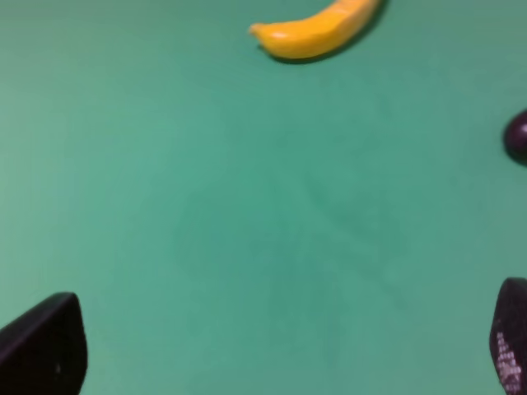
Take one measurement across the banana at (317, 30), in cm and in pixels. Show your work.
True size ~ 12.2 cm
Edge pixels: (263, 46), (372, 15)
Size in the image = sqrt((372 - 263)**2 + (46 - 15)**2) = 113 px
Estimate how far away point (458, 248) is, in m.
0.388
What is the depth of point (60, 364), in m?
0.099
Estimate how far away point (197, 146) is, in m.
0.454
